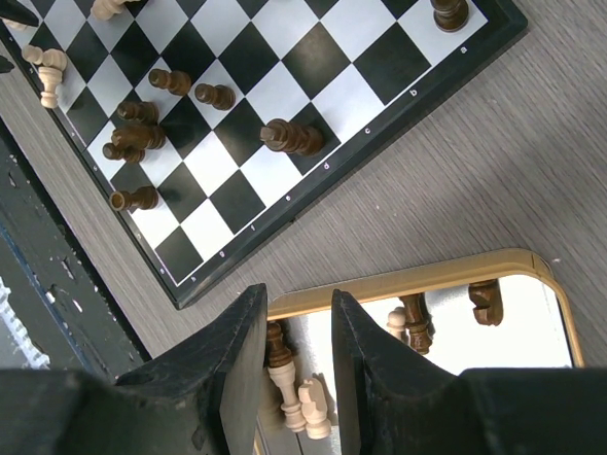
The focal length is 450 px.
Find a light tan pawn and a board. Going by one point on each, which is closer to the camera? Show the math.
Light tan pawn: pixel (313, 396), depth ≈ 29.4 cm
Board: pixel (340, 66), depth ≈ 25.4 cm
Comparison: 25.4 < 29.4
Closer to the camera: board
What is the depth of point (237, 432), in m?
0.09
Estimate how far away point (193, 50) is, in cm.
28.8
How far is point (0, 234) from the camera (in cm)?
41.0
